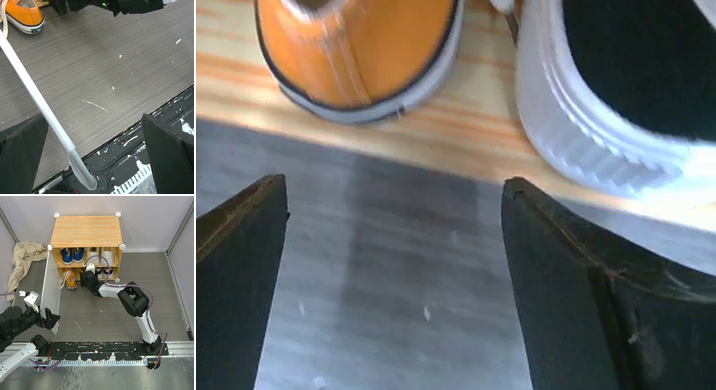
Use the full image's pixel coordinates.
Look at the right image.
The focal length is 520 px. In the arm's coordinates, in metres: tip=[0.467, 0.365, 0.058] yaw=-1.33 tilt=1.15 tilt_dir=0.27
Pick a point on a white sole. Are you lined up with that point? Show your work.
White sole: pixel (617, 142)
Where the gripper would land if lowered straight down: (400, 202)
Gap right in the picture ≈ 0.057 m
Gap up in the picture ≈ 0.008 m
Picture right, in the arm's axes = (cos(yaw), sin(yaw)) = (cos(-1.33), sin(-1.33)) = (0.238, -0.971)
Picture up, in the arm's axes = (-sin(yaw), cos(yaw)) = (0.971, 0.238)
Move = gap right × picture right + gap up × picture up = 0.057 × (0.238, -0.971) + 0.008 × (0.971, 0.238) = (0.021, -0.053) m
Goal = tip + move = (0.467, 0.365) + (0.021, -0.053) = (0.488, 0.312) m
Length of the move = √(0.021² + (-0.053)²) = 0.057 m
Lined up (within 0.02 m)? 0.057 ≥ 0.02, so no
